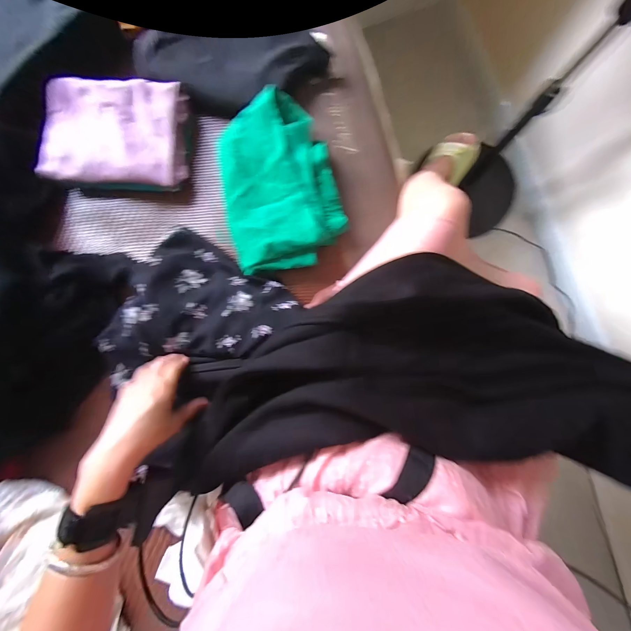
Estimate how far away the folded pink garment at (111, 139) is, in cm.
44.7
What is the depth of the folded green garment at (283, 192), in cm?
41.9
